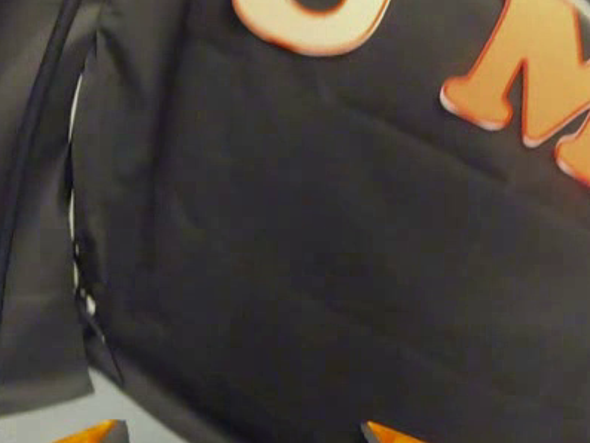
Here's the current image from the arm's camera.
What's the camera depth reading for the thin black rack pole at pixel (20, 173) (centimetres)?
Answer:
40
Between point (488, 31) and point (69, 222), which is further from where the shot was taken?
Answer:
point (69, 222)
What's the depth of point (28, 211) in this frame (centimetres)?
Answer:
82
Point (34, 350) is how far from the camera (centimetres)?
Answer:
88
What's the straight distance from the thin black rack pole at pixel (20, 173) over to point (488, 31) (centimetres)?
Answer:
67
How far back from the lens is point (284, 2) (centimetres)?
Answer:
71
